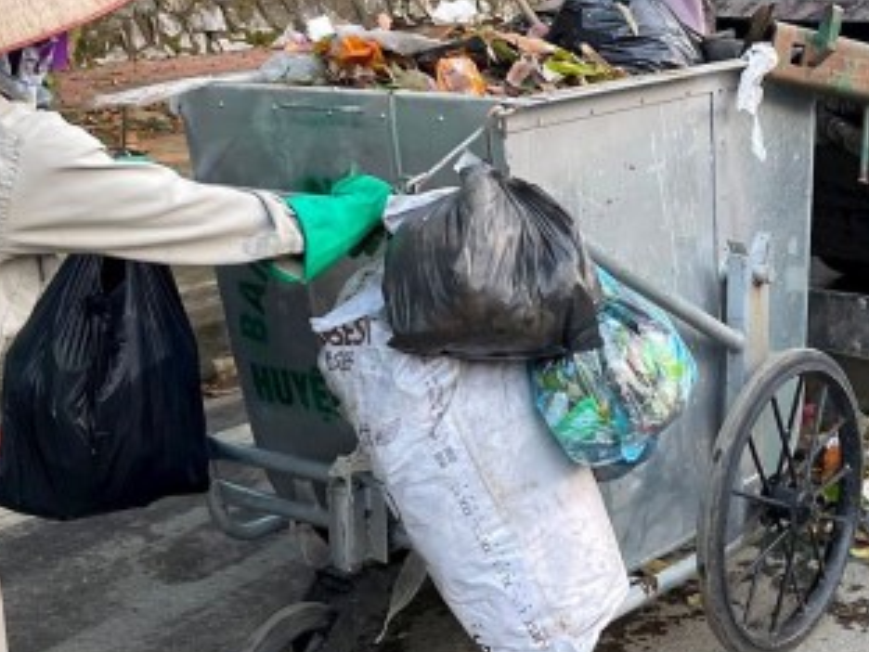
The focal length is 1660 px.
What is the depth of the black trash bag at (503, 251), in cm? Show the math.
Edge pixels: (382, 269), (593, 269)
True span: about 31.4 cm
Apparent span = 593 - 382 = 211 px
Depth = focal length * true span / apparent span = 1660 * 31.4 / 211 = 247.0 cm
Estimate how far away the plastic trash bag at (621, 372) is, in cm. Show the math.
Edge pixels: (661, 311), (561, 450)
True span: about 26.9 cm
Apparent span = sqrt((661 - 561)^2 + (450 - 311)^2) = 171 px
Depth = focal length * true span / apparent span = 1660 * 26.9 / 171 = 261.1 cm
